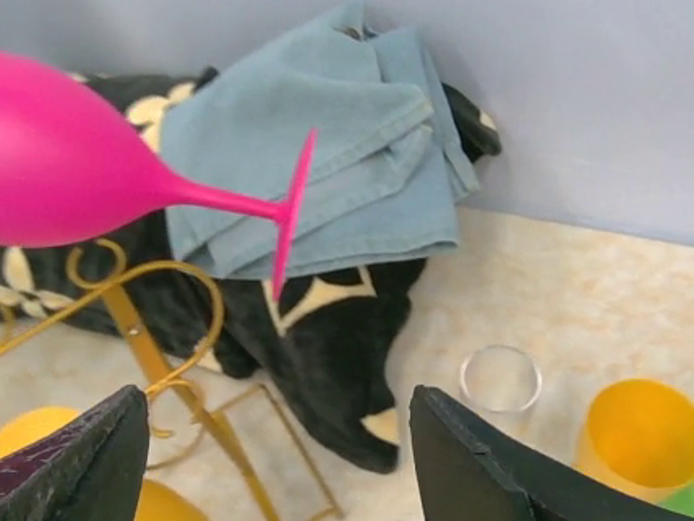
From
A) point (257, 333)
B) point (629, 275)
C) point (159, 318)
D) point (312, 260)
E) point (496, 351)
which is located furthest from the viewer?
point (629, 275)

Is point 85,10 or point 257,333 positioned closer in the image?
point 257,333

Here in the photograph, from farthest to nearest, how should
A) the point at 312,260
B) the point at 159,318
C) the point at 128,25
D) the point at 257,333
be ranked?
the point at 128,25
the point at 159,318
the point at 257,333
the point at 312,260

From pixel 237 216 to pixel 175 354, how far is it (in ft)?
0.701

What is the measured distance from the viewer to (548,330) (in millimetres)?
698

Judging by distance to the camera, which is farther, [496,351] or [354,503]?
[354,503]

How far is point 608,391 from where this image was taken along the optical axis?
47.9 cm

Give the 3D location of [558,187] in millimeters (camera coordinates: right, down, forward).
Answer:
(241, -82, 755)

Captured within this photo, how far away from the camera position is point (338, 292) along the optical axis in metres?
0.587

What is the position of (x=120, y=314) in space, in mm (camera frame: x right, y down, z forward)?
(-132, 31, 361)

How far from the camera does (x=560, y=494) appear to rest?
0.085 meters

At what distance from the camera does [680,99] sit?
0.626 meters

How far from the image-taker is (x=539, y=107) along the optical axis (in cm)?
68.5

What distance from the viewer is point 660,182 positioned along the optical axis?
703 millimetres

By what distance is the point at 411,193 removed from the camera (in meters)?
0.591

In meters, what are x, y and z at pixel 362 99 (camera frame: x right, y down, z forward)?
(0.013, -0.141, 0.577)

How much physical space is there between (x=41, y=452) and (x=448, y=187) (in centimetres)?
53.1

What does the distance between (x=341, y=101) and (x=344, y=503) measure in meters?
0.379

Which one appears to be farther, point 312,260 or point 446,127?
point 446,127

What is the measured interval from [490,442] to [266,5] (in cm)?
66.9

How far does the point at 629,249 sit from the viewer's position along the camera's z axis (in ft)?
2.454

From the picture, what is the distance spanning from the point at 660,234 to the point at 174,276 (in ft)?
1.794
